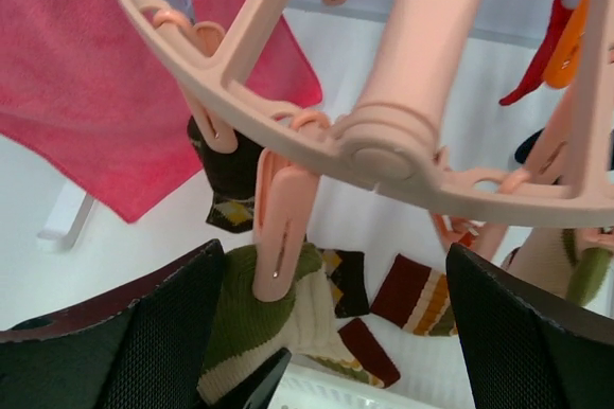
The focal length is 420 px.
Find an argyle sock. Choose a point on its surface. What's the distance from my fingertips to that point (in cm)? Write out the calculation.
Where the fingertips would meet: at (333, 254), depth ~ 14.9 cm
Argyle sock: at (414, 297), depth ~ 42.8 cm
Forward = object depth - fingertip depth = 42.8 - 14.9 = 27.9 cm
Right of the fingertips ~ 7.8 cm
Down from the fingertips ~ 7.8 cm
Distance = sqrt(forward**2 + right**2 + down**2) = sqrt(27.9**2 + 7.8**2 + 7.8**2) = 30.0 cm
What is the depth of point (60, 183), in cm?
50.1
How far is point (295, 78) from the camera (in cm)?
49.6
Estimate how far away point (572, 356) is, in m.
0.07
